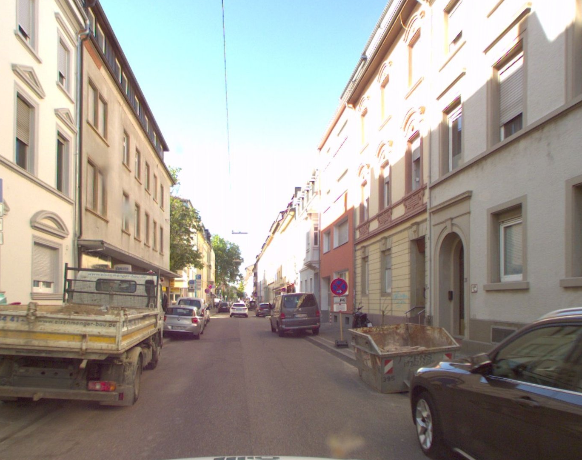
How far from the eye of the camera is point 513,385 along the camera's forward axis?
2.97m

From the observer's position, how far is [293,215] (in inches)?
1729

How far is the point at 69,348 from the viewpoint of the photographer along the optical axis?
14.6ft

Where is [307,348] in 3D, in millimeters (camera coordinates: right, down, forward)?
(541, 4020, 13977)

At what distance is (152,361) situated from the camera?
8.74 metres

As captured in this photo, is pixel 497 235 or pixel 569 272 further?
pixel 497 235

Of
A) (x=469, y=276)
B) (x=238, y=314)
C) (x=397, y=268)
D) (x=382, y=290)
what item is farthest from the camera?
(x=238, y=314)

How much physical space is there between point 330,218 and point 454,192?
14536mm

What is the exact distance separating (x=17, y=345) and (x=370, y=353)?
18.9 feet

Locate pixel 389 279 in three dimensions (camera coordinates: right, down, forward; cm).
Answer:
(391, 203, 1727)

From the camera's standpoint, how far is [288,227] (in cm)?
4869

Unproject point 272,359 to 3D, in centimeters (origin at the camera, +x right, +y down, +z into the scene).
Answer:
(-51, 344, 1081)

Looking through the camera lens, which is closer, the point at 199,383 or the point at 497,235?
the point at 199,383

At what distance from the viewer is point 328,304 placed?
1115 inches

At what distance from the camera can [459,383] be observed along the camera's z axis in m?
3.64

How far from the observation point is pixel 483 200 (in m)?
10.9

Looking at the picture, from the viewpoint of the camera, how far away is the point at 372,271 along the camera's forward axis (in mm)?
18639

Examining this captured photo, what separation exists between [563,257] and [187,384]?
7.34 metres

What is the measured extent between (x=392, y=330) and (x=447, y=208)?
4796 millimetres

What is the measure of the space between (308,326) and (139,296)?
10856mm

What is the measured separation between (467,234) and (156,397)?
878cm

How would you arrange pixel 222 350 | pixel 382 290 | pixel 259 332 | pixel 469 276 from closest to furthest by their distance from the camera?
pixel 469 276 < pixel 222 350 < pixel 382 290 < pixel 259 332
